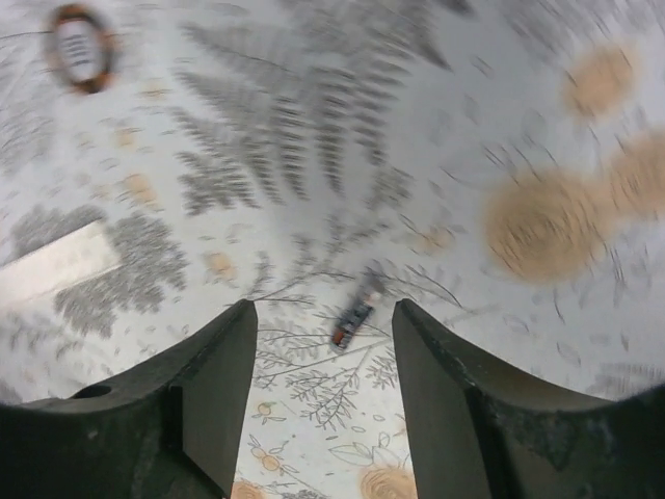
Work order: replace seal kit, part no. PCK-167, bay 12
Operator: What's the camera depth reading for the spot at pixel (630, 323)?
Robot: 181 millimetres
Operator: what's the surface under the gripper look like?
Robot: pale, with a printed plant pattern
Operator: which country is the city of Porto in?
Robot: Portugal
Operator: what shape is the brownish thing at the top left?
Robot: a ring
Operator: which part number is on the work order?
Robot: The part number is PCK-167.
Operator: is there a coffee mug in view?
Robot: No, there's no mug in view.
